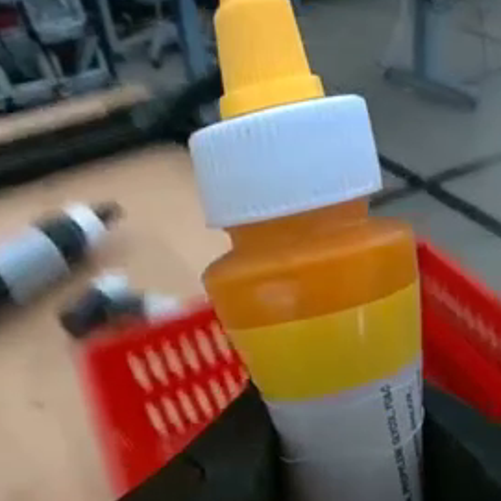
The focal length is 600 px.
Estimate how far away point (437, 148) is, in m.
2.316
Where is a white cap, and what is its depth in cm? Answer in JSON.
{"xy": [285, 159], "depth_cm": 7.3}
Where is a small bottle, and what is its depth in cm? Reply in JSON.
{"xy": [313, 280], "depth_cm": 7.3}
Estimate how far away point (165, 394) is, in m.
0.245
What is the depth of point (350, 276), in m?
0.074
